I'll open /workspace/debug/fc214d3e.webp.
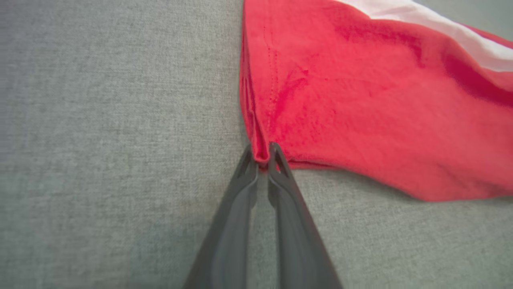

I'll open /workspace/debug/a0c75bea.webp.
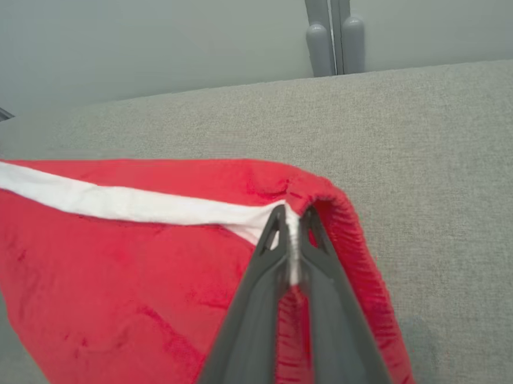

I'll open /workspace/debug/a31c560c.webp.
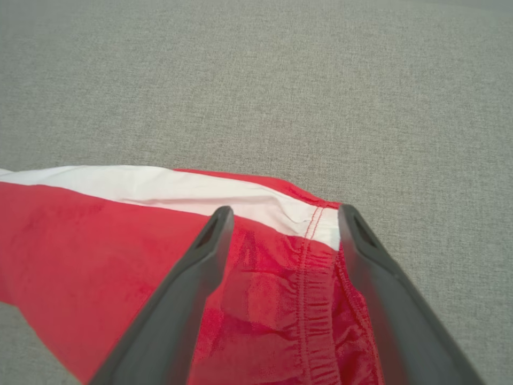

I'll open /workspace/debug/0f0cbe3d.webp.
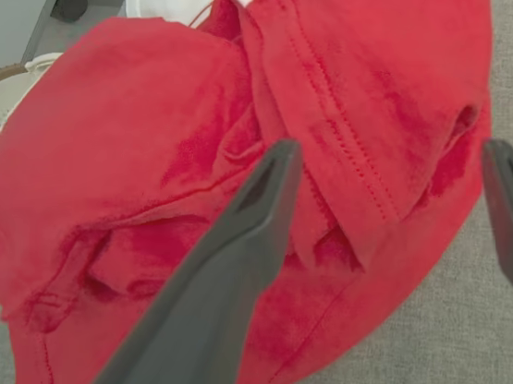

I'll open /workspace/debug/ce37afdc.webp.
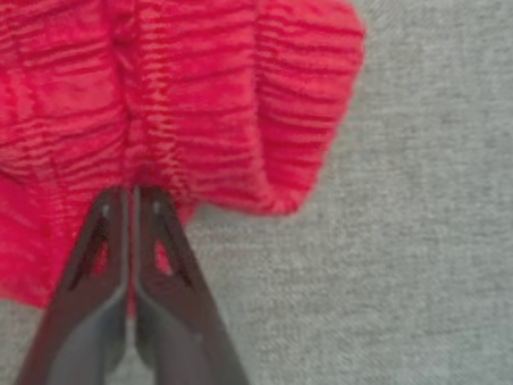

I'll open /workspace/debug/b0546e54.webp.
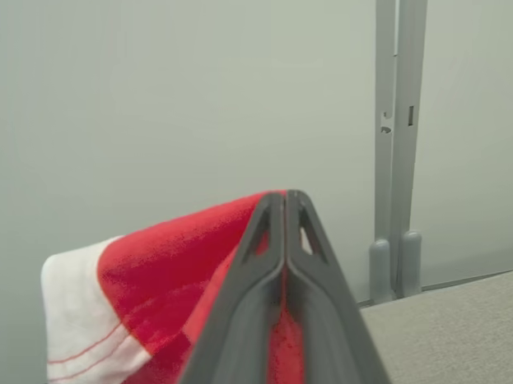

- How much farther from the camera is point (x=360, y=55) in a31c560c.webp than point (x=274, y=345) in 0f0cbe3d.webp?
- 3.6 cm
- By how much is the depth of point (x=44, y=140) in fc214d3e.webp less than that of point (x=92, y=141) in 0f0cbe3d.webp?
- 10.3 cm
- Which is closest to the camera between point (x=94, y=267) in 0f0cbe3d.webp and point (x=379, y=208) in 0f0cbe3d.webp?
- point (x=379, y=208) in 0f0cbe3d.webp
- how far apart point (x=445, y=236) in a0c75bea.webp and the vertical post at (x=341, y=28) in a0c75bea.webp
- 45.5 cm
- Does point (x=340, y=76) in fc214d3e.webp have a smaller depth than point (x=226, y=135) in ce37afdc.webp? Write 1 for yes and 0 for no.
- 0
